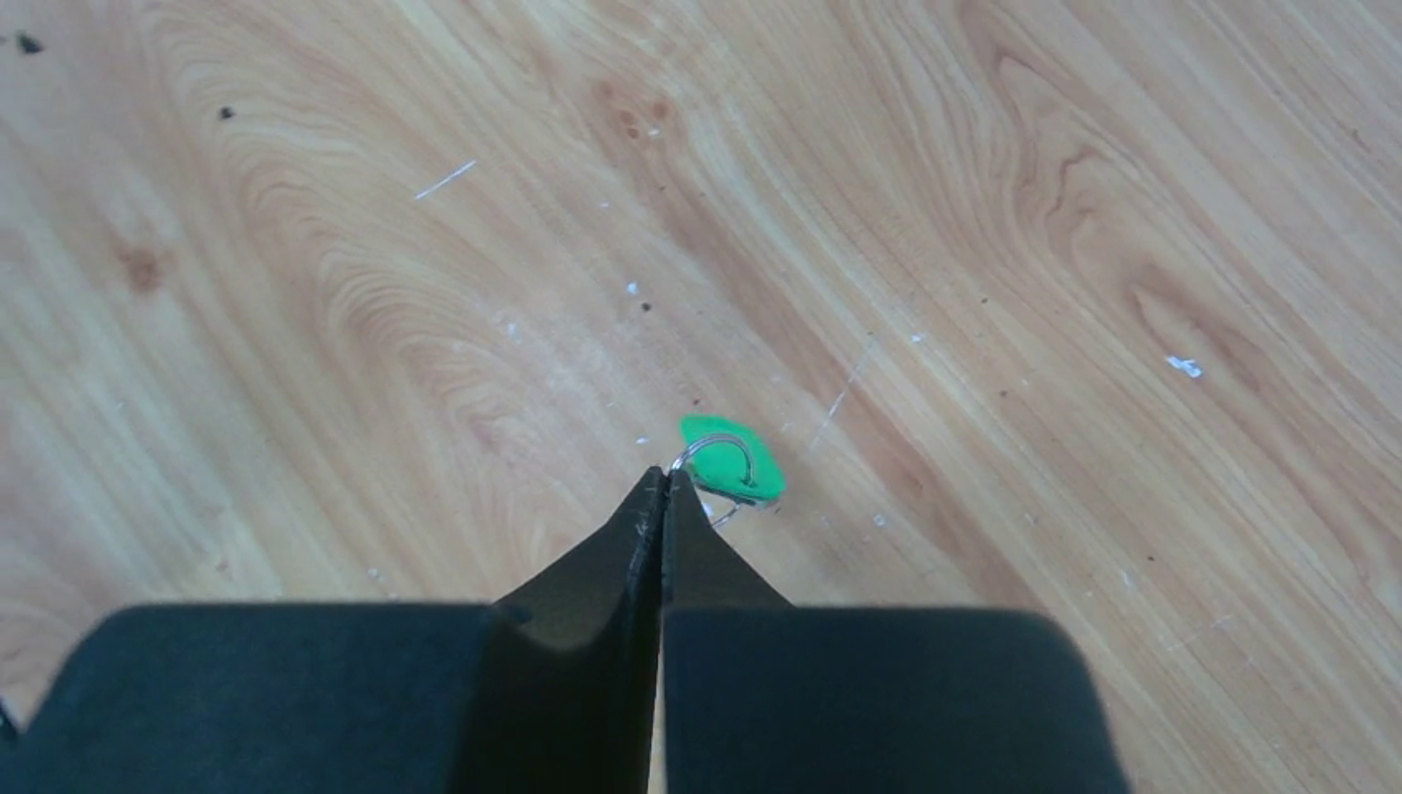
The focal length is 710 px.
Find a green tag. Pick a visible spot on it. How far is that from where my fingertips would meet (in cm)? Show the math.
Where the fingertips would meet: pixel (665, 486), depth ≈ 14.9 cm
Green tag: pixel (718, 462), depth ≈ 21.7 cm
Forward = object depth - fingertip depth = 21.7 - 14.9 = 6.8 cm
Right of the fingertips ≈ 1.3 cm
Down from the fingertips ≈ 0.2 cm
Distance = √(forward² + right² + down²) = √(6.8² + 1.3² + 0.2²) = 6.9 cm
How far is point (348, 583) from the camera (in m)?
0.220
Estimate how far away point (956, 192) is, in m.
0.222
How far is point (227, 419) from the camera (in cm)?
22.6
